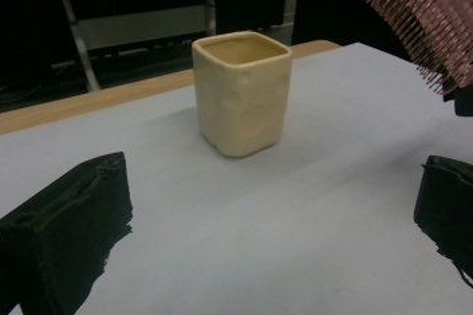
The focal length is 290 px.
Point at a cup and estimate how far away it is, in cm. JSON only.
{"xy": [243, 94], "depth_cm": 27.0}
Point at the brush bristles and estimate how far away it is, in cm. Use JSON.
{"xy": [437, 39], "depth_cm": 18.7}
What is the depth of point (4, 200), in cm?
27.1
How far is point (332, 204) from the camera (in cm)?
28.3
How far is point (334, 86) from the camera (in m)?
0.474
